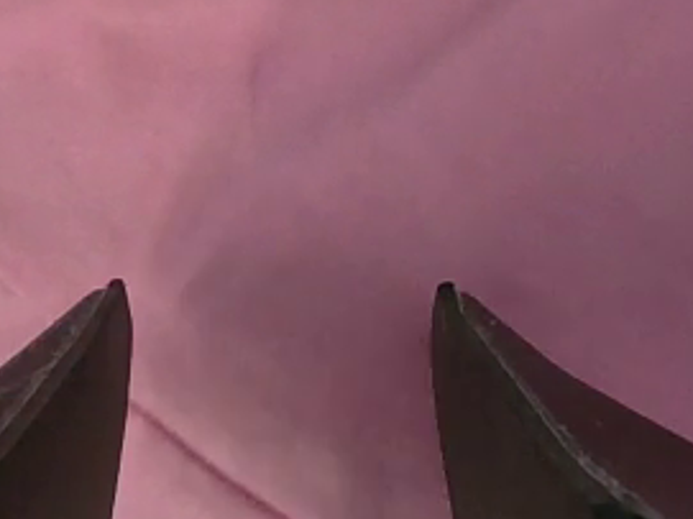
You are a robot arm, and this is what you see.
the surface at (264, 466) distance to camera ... 0.183 metres
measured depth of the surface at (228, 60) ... 0.176 metres
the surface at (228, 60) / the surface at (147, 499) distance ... 0.083 metres
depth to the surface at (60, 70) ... 0.189 metres
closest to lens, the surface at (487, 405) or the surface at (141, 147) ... The surface at (487, 405)
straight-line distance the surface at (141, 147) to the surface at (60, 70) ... 0.023 metres
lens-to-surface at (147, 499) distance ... 0.188 metres
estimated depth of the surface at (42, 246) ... 0.194 metres
